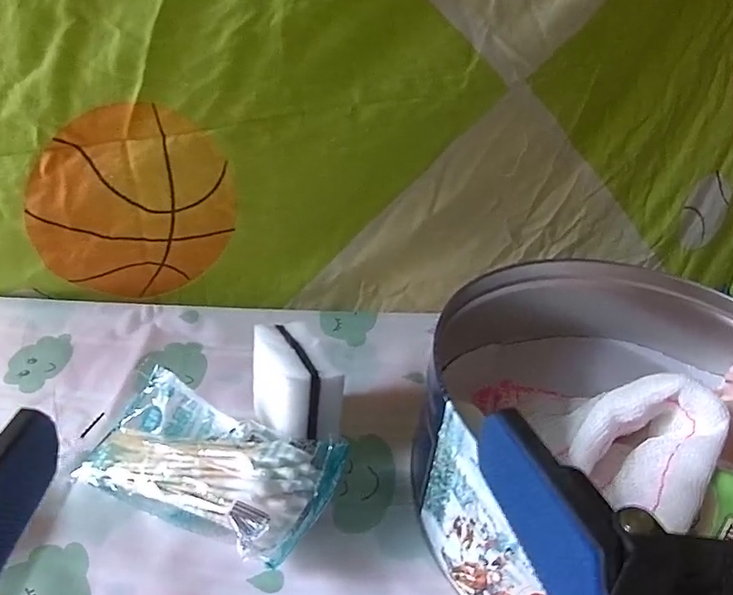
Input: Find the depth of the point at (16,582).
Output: It's roughly 142 mm from the lens.
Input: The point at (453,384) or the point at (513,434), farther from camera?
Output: The point at (453,384) is the farther one.
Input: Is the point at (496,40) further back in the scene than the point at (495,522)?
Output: yes
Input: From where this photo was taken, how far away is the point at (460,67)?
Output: Its depth is about 285 mm.
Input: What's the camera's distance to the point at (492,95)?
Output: Somewhere near 301 mm.
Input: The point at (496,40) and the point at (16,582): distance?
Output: About 374 mm.
